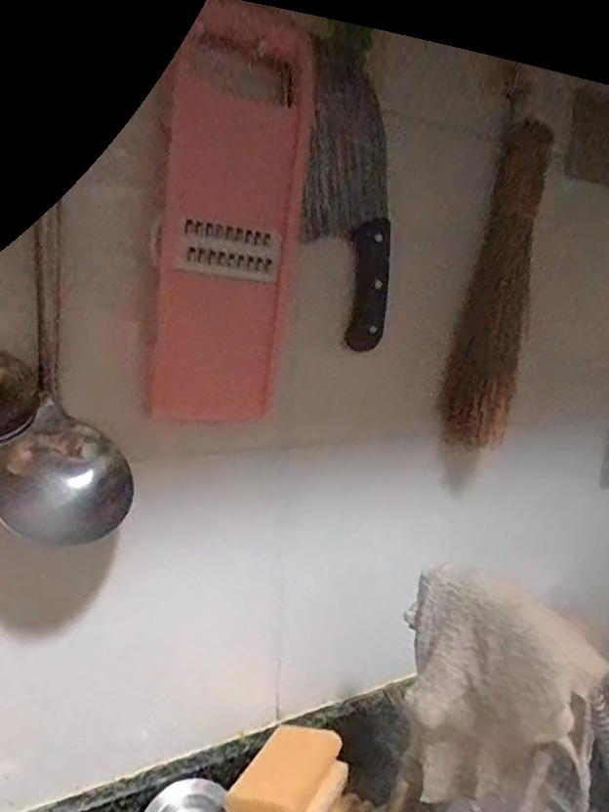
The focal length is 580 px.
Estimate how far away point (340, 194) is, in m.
0.469
